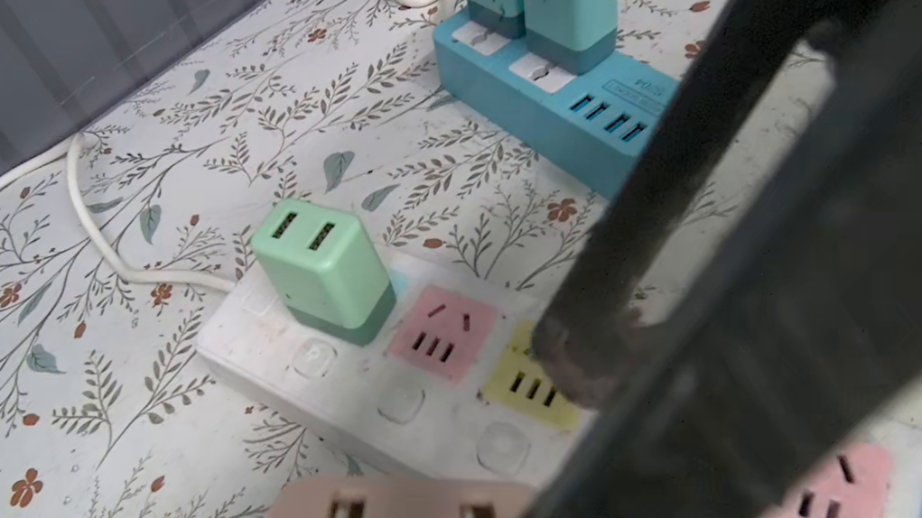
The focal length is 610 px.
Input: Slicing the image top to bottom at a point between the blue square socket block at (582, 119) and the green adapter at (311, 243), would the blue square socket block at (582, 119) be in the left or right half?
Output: right
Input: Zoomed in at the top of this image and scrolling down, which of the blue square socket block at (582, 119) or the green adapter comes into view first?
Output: the blue square socket block
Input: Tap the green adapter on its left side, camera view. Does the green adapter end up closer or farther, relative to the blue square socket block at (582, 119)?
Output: closer
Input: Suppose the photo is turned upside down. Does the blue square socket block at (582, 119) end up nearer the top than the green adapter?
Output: no
